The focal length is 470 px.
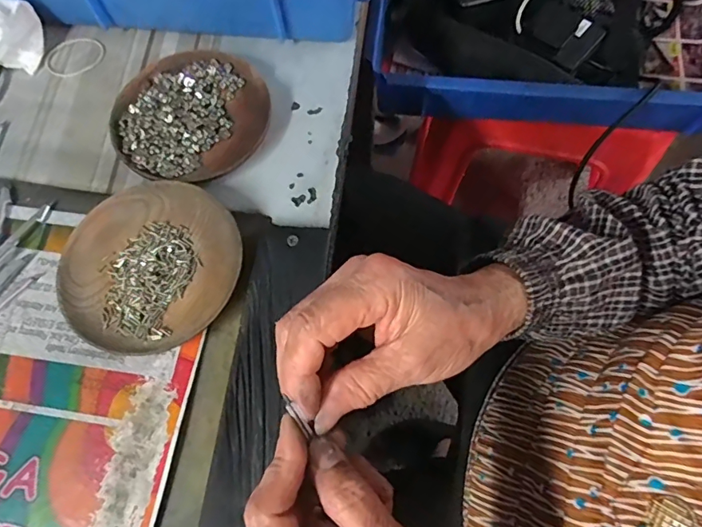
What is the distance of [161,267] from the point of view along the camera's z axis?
306 mm

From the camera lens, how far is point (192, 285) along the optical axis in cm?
30.5

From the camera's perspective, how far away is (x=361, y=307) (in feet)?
0.675

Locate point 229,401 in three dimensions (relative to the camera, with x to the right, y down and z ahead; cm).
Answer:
(-7.1, 8.0, 27.5)

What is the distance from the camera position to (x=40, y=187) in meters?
0.347

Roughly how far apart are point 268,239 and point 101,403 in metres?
0.143

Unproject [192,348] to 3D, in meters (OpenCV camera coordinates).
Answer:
(-0.099, 0.053, 0.294)

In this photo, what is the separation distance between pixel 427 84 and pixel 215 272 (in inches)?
12.56

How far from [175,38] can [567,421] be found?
41.5 centimetres

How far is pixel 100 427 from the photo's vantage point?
0.925ft

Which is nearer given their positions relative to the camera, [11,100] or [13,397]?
[13,397]

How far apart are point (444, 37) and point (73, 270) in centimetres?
45.9

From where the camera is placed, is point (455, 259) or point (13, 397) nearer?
point (13, 397)

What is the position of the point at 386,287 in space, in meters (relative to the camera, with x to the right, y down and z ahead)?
(0.016, 0.010, 0.209)

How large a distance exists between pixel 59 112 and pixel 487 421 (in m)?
0.419

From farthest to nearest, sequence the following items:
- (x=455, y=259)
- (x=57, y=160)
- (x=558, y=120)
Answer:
(x=558, y=120), (x=455, y=259), (x=57, y=160)

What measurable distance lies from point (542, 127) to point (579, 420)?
0.393m

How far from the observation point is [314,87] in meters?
0.371

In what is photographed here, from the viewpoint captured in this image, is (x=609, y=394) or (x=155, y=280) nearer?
(x=609, y=394)

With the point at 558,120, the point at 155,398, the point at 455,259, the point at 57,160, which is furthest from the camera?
the point at 558,120

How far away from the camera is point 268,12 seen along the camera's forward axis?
1.172 ft

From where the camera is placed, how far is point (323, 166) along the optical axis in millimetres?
346

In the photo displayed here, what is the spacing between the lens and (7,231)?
1.086 feet
